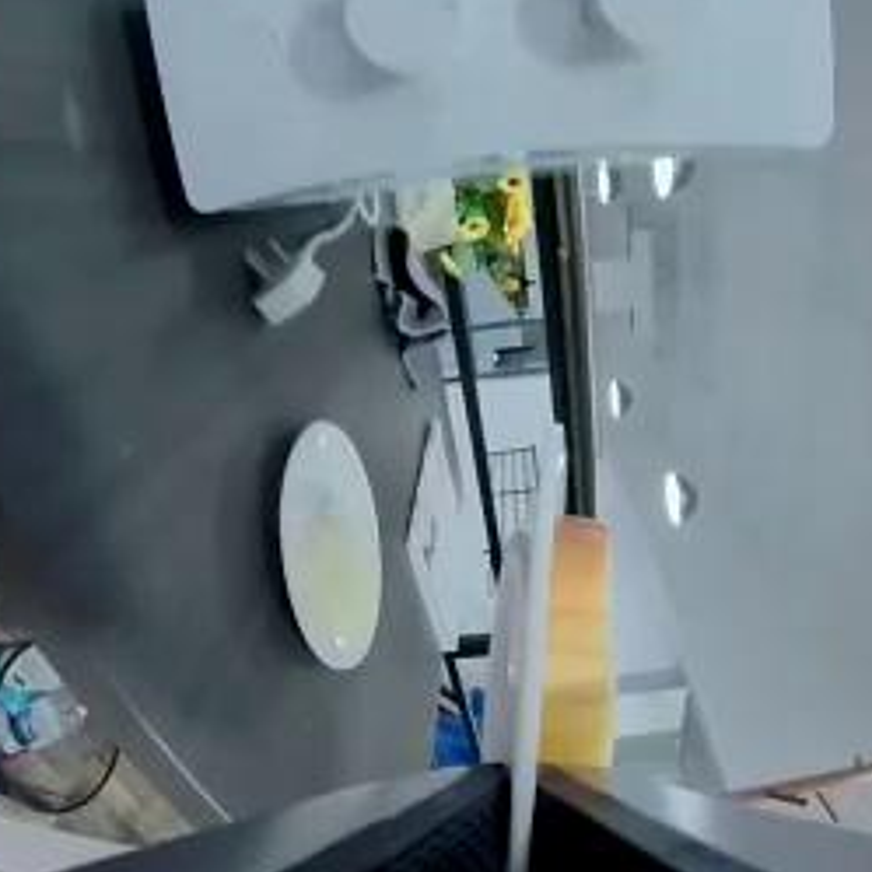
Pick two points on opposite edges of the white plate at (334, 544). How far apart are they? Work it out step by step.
Actual size ≈ 15.1 cm
Edge pixels: (330, 425), (330, 667)
Apparent size = 667 − 425 = 242 px
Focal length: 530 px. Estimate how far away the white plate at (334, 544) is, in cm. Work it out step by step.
Depth = focal length × actual size ÷ apparent size = 530 × 15.1 ÷ 242 = 33.1 cm
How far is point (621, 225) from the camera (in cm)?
599.1
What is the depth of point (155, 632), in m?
0.164
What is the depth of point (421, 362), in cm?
70.2
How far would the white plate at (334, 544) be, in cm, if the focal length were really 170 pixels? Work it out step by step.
Depth = focal length × actual size ÷ apparent size = 170 × 15.1 ÷ 242 = 10.6 cm
